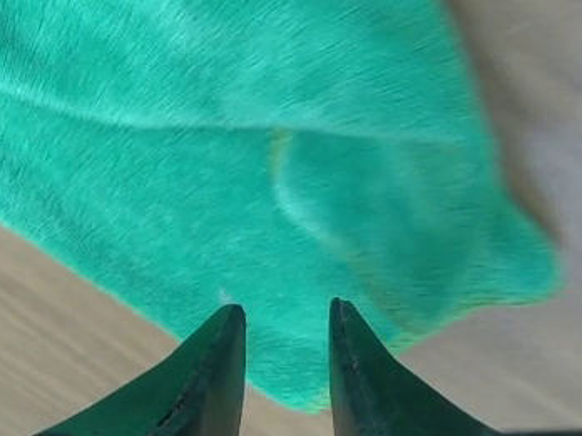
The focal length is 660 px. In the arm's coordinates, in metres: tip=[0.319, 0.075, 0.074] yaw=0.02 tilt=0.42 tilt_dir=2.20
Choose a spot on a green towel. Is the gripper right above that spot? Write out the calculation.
Green towel: pixel (144, 39)
Going straight down, the gripper lands at: (323, 236)
Error right in the image ≈ -0.042 m
Error up in the image ≈ 0.052 m
Image right, in the arm's axes = (cos(yaw), sin(yaw)) = (cos(0.02), sin(0.02)) = (1.000, 0.020)
Image up, in the arm's axes = (-sin(yaw), cos(yaw)) = (-0.020, 1.000)
Move = error right × image right + error up × image up = -0.042 × (1.000, 0.020) + 0.052 × (-0.020, 1.000) = (-0.043, 0.051) m
Goal = tip + move = (0.319, 0.075) + (-0.043, 0.051) = (0.276, 0.126) m
Length of the move = √((-0.043)² + 0.051²) = 0.067 m
Lined up (within 0.02 m)? 0.067 ≥ 0.02, so no
